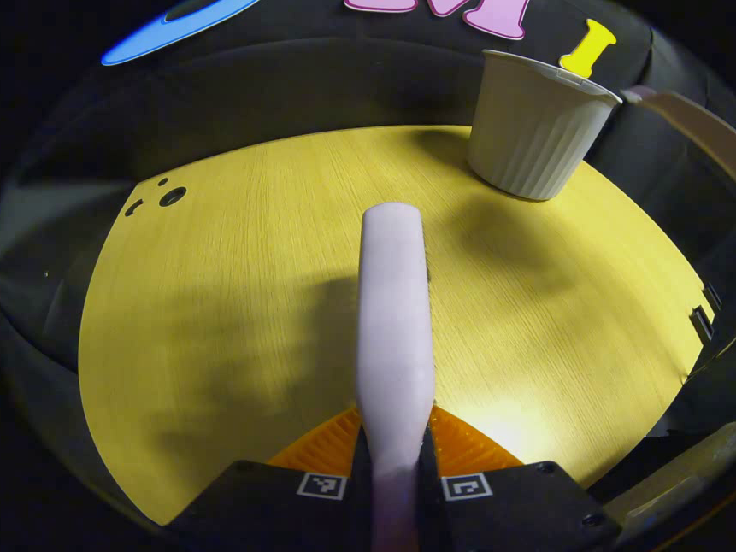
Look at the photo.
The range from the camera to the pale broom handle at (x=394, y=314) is 12 cm.
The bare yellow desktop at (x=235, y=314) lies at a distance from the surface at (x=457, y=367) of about 20 cm.
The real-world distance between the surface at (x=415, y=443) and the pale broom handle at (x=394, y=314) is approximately 6 cm.
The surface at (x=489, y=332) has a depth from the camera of 22 cm.
